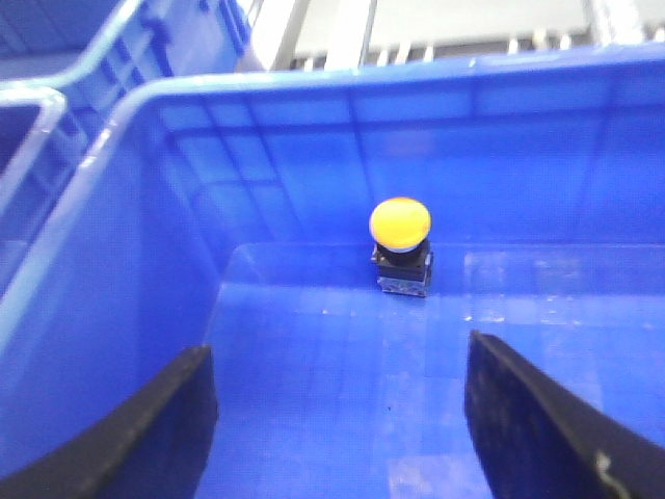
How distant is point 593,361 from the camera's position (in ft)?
1.082

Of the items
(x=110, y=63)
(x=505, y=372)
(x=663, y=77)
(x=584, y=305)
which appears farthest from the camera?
(x=110, y=63)

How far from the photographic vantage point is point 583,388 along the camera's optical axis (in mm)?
322

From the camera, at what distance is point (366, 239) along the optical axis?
41.2 cm

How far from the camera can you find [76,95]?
0.357 m

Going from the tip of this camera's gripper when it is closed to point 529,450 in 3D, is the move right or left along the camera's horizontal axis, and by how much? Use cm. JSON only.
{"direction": "right", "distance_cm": 3.0}

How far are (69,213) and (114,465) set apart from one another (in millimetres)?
234

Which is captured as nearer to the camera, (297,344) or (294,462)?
(294,462)

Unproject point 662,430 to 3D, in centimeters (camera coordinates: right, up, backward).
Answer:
(19.4, -11.2, -29.9)

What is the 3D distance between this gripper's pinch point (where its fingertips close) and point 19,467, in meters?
0.202

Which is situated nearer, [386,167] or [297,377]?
[386,167]

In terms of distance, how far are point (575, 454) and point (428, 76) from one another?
0.242m

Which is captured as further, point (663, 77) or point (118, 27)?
point (118, 27)

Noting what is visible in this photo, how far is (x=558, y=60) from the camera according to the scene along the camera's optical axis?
26.4 centimetres

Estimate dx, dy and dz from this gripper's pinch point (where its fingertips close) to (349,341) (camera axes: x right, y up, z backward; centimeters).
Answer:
(1.2, -4.4, -25.6)

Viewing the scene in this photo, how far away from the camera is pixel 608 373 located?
324 millimetres

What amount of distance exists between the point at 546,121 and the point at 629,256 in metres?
0.140

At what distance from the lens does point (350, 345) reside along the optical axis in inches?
14.59

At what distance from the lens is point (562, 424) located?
7.7 centimetres

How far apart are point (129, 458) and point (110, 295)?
243 millimetres

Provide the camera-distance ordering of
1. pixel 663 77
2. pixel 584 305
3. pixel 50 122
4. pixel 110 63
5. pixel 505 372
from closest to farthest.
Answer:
pixel 505 372 < pixel 663 77 < pixel 50 122 < pixel 584 305 < pixel 110 63

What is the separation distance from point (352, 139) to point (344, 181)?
4.1 cm

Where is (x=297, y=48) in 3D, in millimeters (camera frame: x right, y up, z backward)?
(-41, 246, -668)

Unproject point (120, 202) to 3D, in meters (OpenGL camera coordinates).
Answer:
(-0.123, 0.021, -0.303)

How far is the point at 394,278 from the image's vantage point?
368 mm

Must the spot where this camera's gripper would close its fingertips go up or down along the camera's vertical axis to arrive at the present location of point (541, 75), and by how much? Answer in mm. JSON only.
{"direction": "up", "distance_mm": 116}

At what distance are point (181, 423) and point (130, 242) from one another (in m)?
0.240
